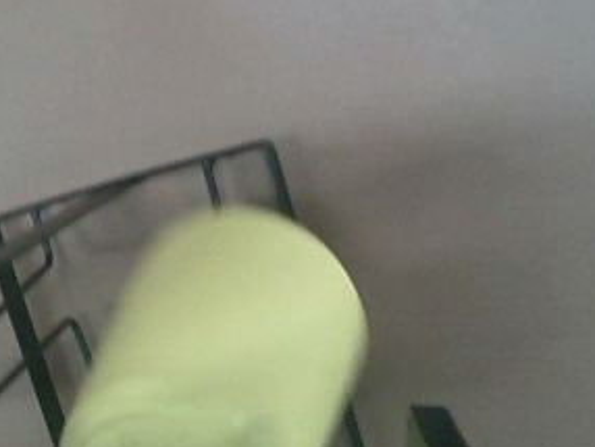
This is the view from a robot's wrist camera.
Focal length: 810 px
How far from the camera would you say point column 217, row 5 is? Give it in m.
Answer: Its depth is about 0.311 metres.
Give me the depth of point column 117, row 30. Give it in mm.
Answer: About 319 millimetres.
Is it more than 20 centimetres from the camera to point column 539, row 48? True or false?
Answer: True
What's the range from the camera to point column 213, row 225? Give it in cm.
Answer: Looks like 27.1 centimetres.
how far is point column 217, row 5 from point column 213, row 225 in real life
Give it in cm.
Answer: Approximately 9.6 centimetres.
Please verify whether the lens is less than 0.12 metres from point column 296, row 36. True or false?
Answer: False
